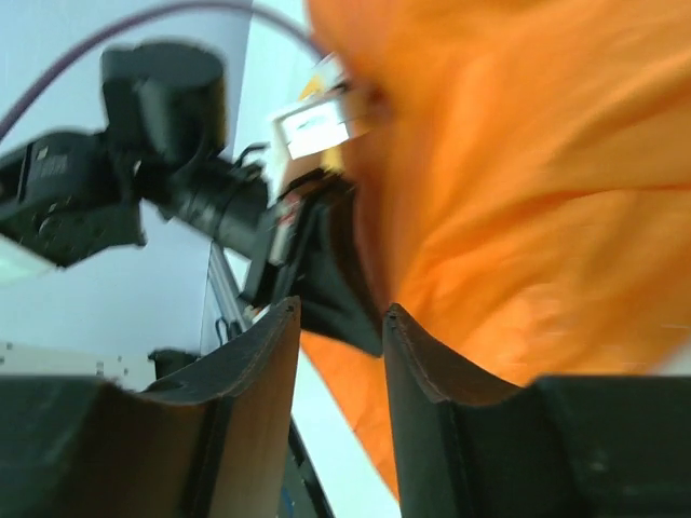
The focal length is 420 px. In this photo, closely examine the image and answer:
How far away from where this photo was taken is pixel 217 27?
626 mm

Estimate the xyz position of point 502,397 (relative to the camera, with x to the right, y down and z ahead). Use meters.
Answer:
(0.025, 0.023, 0.069)

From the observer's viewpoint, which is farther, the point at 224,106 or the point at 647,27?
the point at 224,106

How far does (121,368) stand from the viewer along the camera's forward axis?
0.480m

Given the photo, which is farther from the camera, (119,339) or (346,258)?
(119,339)

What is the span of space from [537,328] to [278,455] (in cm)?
13.0

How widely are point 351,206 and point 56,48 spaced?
54.7 centimetres

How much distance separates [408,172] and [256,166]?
10.5 cm

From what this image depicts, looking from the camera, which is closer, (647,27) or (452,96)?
(647,27)

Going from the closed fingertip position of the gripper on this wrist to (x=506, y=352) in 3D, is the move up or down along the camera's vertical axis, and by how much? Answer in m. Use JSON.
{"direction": "down", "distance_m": 0.027}

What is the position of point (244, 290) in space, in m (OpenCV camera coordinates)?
(-0.068, 0.021, 0.278)

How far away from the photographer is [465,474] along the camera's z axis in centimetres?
5.7

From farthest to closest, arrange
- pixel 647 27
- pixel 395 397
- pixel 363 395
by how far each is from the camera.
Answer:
pixel 363 395 → pixel 647 27 → pixel 395 397

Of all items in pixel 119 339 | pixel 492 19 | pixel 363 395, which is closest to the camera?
pixel 492 19

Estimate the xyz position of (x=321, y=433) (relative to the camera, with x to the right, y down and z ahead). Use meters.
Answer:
(-0.025, 0.172, 0.414)

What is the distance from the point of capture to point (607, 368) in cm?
16.4

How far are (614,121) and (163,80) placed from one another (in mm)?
211

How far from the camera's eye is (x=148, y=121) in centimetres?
23.8

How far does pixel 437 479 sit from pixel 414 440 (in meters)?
0.019

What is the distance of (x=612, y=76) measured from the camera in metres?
0.146

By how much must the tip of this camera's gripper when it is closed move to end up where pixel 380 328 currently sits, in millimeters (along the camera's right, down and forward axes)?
(26, 30, 144)

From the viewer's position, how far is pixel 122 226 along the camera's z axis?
0.273 meters

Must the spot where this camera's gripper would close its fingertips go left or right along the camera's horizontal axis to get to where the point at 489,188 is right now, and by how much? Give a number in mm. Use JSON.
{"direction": "right", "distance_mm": 67}

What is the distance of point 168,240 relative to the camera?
2.568ft

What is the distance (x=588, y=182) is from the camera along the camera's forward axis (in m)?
0.157

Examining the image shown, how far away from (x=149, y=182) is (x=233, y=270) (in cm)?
41.8

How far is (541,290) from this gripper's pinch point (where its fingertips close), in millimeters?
93
